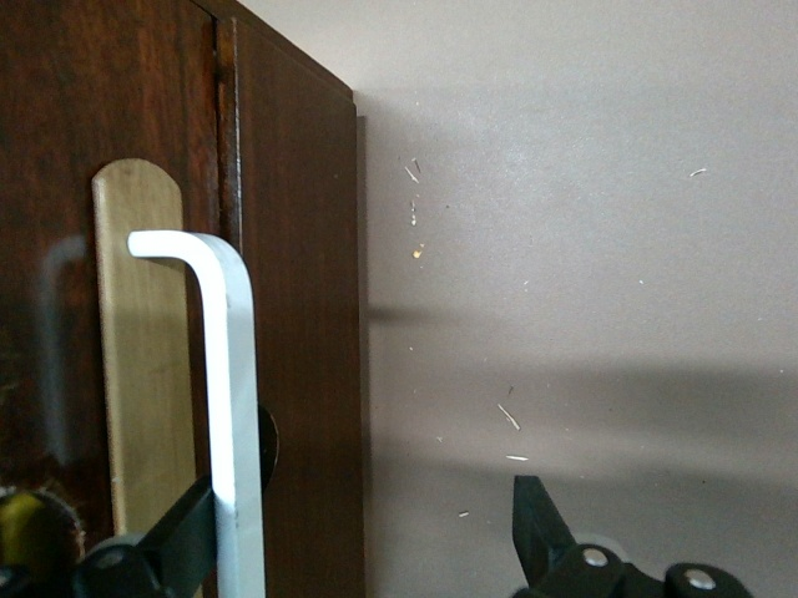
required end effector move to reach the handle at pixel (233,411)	left by 3.6 centimetres, up by 3.6 centimetres, back by 3.0 centimetres
